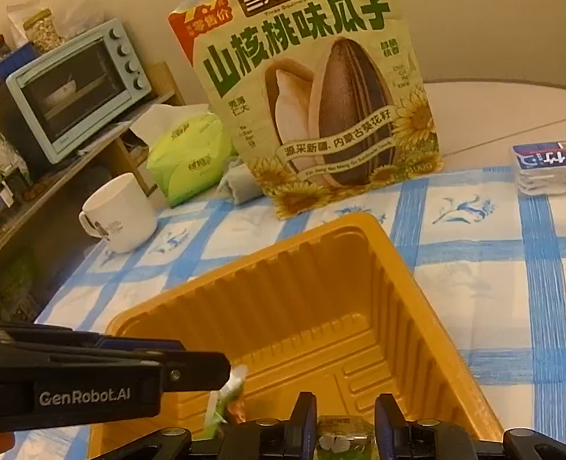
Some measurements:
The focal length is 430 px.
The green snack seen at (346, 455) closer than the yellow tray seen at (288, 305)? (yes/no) yes
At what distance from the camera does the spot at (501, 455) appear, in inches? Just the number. 2.9
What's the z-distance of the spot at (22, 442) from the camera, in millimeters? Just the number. 345
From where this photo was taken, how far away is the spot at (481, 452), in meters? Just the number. 0.075
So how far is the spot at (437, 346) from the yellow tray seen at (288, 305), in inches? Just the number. 5.6
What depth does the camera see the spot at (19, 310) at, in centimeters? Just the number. 112.5
